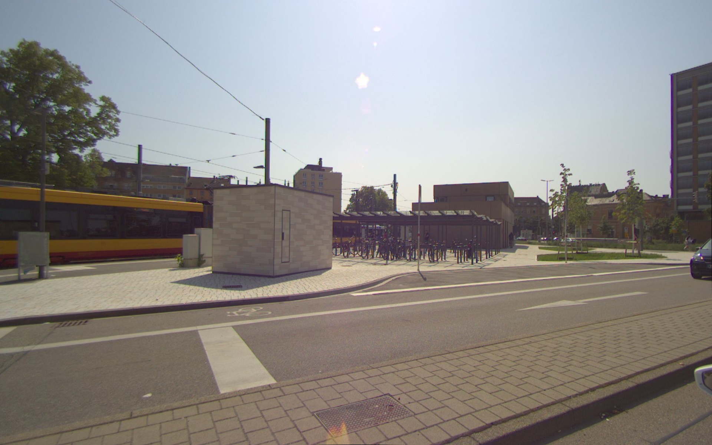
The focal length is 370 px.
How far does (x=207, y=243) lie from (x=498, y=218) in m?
28.8

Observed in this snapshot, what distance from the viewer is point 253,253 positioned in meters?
11.8

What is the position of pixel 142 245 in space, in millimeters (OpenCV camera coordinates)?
(-11634, 1054, 19686)

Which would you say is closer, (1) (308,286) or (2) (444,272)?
(1) (308,286)

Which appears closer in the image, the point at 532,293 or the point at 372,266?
the point at 532,293

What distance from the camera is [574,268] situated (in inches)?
579

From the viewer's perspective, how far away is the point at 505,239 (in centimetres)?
4314

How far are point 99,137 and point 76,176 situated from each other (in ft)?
23.8

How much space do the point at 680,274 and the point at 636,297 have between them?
6.64m

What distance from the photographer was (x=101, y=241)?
17744mm

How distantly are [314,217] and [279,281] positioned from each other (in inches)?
165

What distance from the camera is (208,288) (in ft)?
29.3

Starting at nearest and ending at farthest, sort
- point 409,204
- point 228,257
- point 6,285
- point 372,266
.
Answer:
point 6,285 → point 228,257 → point 372,266 → point 409,204

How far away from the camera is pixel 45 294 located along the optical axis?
767cm

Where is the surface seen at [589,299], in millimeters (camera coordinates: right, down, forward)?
(4807, 1492, 7593)

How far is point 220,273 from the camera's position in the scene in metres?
11.8

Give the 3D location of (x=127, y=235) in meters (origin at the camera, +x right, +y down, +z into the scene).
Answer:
(-11.96, 0.53, 18.91)

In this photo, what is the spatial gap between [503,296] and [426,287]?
7.01 feet

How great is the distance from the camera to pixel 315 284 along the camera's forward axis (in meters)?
9.27

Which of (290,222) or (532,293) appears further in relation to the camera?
(290,222)

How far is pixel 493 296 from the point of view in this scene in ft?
27.0

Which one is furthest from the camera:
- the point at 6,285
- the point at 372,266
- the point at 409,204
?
the point at 409,204

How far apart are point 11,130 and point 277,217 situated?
44620mm
